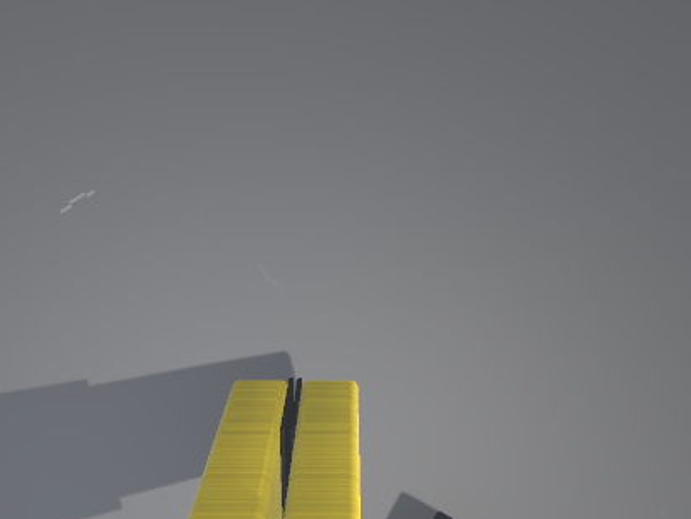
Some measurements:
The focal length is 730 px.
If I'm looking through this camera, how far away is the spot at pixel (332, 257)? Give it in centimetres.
15.1 centimetres
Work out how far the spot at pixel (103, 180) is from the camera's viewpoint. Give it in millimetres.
134 millimetres
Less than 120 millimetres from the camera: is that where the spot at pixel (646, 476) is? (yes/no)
No
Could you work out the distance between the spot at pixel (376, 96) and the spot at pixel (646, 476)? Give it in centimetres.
11.5 centimetres
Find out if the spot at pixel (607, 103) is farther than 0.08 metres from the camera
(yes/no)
Yes
